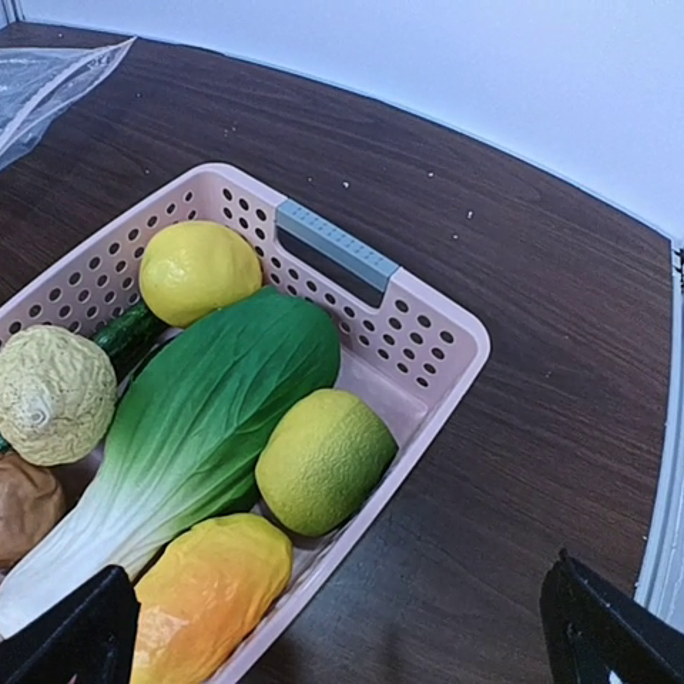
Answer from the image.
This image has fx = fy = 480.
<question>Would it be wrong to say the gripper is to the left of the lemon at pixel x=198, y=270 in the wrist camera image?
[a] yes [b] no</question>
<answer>[a]</answer>
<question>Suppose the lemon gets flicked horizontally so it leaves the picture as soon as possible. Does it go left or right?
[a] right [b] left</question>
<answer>[b]</answer>
